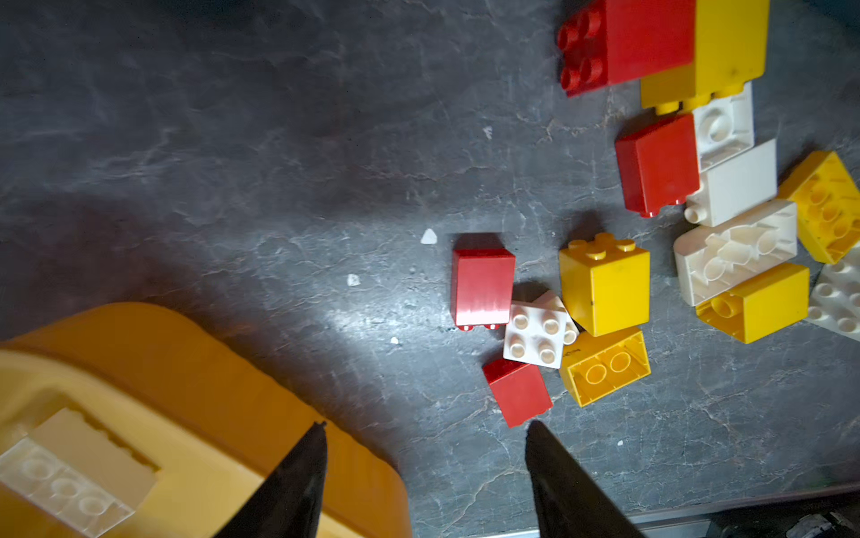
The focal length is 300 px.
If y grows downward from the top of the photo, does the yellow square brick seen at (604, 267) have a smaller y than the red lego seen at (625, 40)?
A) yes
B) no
B)
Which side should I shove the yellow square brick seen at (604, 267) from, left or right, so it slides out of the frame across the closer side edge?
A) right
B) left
B)
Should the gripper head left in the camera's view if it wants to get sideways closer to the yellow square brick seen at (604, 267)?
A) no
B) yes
A)
